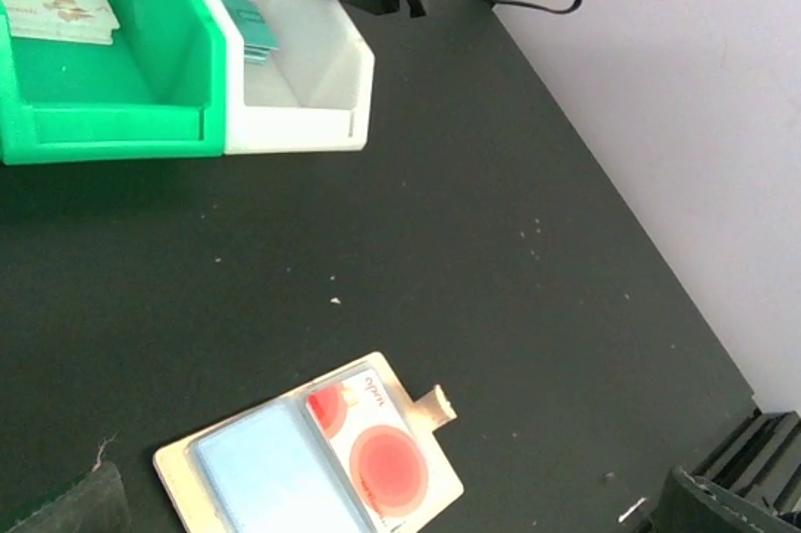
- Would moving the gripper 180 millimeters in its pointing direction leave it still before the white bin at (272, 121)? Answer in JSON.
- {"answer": true}
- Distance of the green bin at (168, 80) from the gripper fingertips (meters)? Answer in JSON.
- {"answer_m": 0.348}
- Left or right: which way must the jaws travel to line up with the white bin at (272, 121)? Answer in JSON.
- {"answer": "left"}
